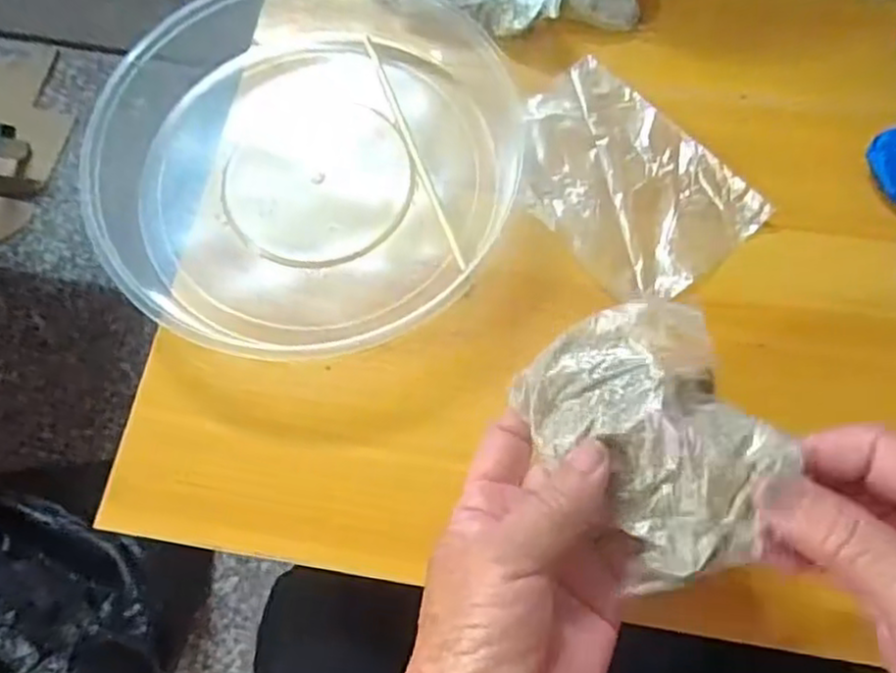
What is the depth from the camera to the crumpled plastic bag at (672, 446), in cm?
27.9
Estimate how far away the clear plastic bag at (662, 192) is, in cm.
40.7
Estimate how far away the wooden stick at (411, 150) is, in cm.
42.0
